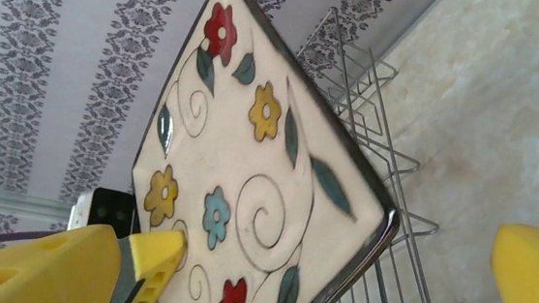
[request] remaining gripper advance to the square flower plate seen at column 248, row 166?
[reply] The square flower plate seen at column 248, row 166 is 10.8 cm ahead.
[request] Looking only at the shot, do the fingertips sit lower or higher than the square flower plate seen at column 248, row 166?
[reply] In the shot, the fingertips appear lower than the square flower plate seen at column 248, row 166.
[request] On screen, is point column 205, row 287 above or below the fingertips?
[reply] In the 2D image, point column 205, row 287 is below the fingertips.
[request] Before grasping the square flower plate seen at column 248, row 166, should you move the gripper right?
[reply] Nope.
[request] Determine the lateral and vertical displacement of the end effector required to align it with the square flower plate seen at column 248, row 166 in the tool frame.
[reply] In the end effector's frame, pointing the fingers straight at the square flower plate seen at column 248, row 166 calls for a shift of 3.1 cm left and 5.4 cm down.
